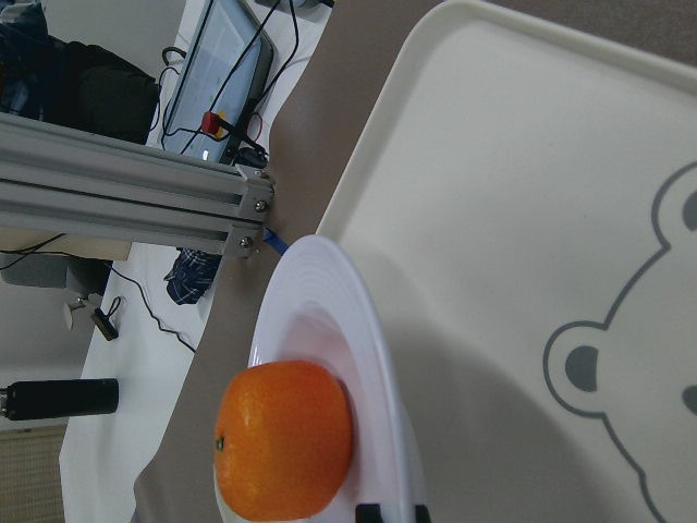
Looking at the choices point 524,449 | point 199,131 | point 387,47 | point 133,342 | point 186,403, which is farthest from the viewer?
point 133,342

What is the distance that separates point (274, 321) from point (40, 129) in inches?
7.30

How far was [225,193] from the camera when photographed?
37.4 cm

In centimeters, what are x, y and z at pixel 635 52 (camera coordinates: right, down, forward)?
(10.3, -7.4, 18.0)

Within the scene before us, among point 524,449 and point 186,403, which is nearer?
point 524,449

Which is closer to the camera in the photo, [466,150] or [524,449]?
[524,449]

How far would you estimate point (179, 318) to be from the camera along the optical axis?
0.81m

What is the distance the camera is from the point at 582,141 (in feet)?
0.66

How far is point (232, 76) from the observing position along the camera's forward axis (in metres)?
0.66

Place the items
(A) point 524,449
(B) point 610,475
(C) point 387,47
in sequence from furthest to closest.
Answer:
(C) point 387,47 → (A) point 524,449 → (B) point 610,475

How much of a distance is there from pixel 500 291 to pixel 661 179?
0.08 meters

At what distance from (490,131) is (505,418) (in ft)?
0.43

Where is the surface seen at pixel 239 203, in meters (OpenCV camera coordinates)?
(-0.084, -0.043, 0.384)

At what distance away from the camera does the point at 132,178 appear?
333 mm

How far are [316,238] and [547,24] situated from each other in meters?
0.13

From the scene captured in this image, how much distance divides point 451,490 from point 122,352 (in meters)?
0.96

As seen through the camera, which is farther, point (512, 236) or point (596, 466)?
point (512, 236)

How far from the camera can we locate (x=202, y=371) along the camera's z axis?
464 mm

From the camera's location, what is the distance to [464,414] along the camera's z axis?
0.23m

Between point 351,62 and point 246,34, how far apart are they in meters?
0.37

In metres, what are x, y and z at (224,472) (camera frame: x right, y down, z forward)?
(-0.047, 0.080, 0.189)

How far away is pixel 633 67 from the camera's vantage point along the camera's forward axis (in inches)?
7.32

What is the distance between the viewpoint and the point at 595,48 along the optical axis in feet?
0.64
